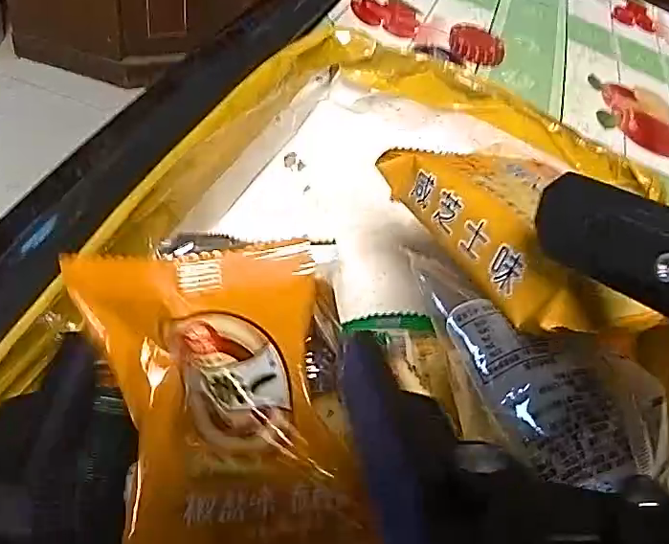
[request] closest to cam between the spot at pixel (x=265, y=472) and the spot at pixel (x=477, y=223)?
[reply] spot at pixel (x=265, y=472)
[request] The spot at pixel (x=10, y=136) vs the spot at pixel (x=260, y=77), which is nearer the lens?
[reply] spot at pixel (x=260, y=77)
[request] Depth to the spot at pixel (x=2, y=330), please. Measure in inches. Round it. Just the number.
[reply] 7
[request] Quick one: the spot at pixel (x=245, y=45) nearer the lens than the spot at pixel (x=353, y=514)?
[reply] No
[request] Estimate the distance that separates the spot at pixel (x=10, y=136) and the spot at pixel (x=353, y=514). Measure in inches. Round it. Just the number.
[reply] 59
